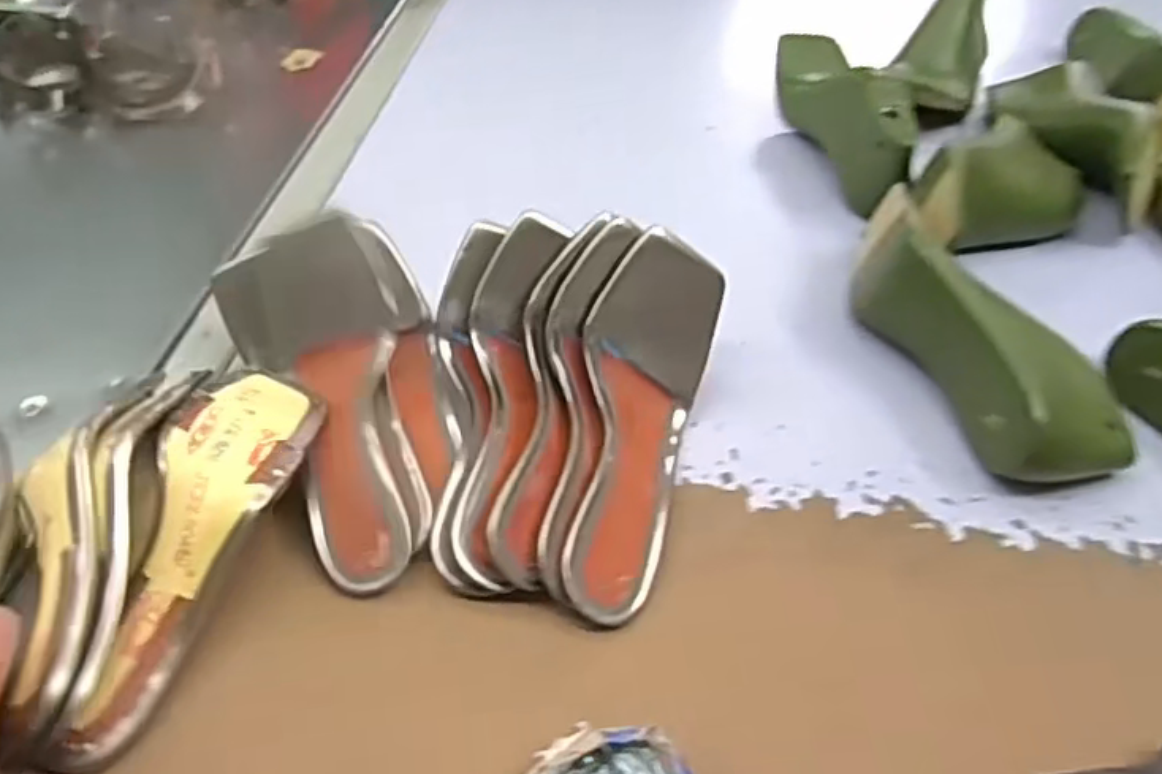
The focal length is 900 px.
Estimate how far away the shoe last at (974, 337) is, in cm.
51.8
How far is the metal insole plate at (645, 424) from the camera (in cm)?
48.4
